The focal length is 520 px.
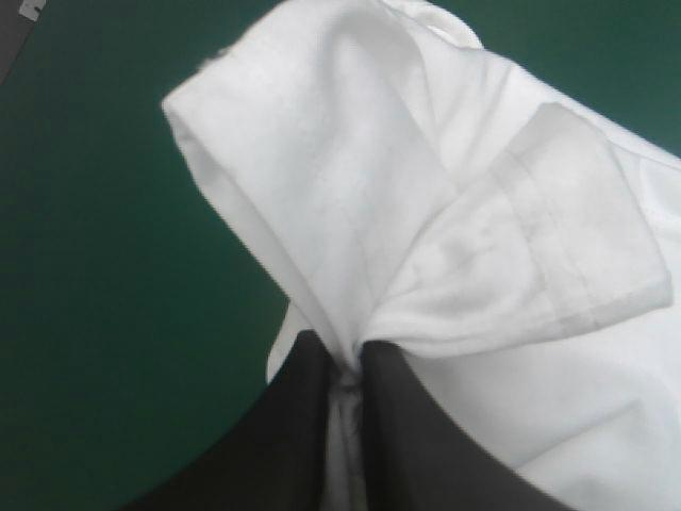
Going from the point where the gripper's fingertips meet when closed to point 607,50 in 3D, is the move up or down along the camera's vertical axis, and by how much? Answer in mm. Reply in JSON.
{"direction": "up", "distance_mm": 115}

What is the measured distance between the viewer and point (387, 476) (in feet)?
0.23

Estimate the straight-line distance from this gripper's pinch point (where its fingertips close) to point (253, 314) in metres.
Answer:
0.19

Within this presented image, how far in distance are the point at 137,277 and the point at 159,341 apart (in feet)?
0.16

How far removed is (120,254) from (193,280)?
0.07 metres

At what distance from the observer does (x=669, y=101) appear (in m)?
0.23

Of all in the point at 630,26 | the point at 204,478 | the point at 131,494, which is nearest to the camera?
the point at 204,478

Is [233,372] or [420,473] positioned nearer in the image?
[420,473]

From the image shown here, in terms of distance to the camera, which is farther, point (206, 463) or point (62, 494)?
point (62, 494)

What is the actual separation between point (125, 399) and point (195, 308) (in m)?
0.08

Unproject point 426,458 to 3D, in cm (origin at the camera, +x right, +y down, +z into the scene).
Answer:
(1.2, 3.1, 7.1)

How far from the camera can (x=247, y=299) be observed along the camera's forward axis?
12.17 inches

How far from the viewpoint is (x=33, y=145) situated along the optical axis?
0.44 m

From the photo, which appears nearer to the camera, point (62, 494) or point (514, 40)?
point (514, 40)

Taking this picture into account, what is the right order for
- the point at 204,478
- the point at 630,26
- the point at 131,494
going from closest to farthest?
the point at 204,478
the point at 630,26
the point at 131,494

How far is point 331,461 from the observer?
105 mm

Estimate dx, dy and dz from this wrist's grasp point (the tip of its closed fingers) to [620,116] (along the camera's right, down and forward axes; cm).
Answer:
(12.3, -8.3, 11.2)

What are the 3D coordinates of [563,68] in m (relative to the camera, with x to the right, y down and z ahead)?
(0.106, -0.077, 0.251)

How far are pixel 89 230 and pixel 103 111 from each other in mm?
95

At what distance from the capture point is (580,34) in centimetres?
25.2

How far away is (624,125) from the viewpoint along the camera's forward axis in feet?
0.76

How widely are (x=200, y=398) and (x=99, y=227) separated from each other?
0.15m

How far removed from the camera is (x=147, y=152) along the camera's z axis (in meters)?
0.38

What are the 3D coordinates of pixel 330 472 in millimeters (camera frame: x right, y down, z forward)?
(-2, 47, 104)

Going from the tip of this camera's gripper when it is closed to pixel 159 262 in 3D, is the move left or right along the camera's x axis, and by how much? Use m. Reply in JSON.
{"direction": "left", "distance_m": 0.121}

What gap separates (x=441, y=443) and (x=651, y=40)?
0.23m

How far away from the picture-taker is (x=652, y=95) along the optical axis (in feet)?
0.76
